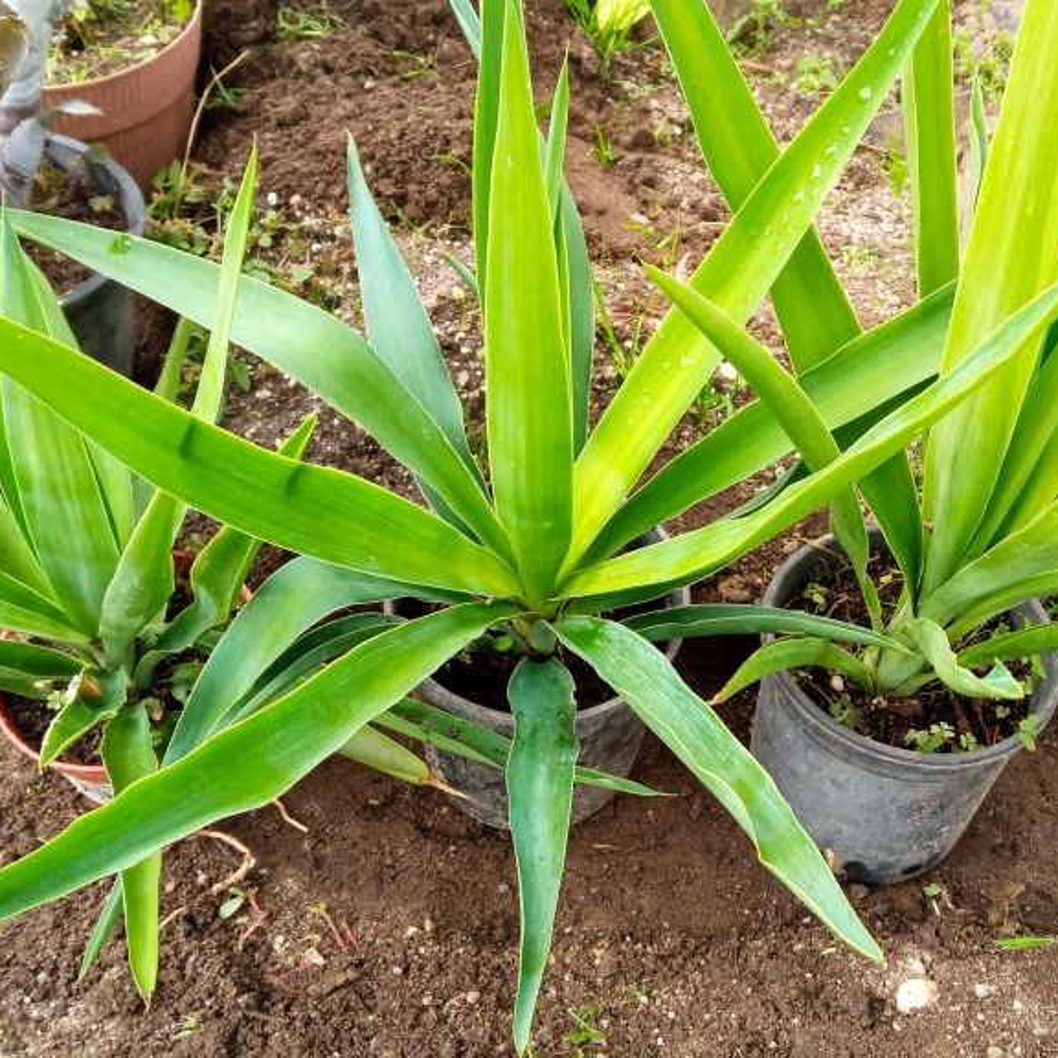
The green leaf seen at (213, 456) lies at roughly 24.8 in from the camera.
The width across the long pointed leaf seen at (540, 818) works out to 1.2 in.
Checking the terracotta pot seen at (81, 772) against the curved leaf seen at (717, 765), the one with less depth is the curved leaf.
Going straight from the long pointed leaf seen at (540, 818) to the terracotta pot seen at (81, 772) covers 12.1 in.
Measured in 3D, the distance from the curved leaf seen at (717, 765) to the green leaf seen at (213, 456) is 10.3 in.
